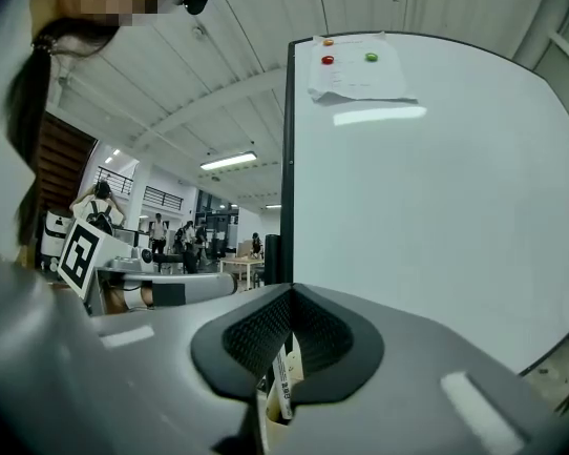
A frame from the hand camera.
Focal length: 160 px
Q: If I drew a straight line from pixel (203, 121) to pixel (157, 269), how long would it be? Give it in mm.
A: 2394 mm
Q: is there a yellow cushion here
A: no
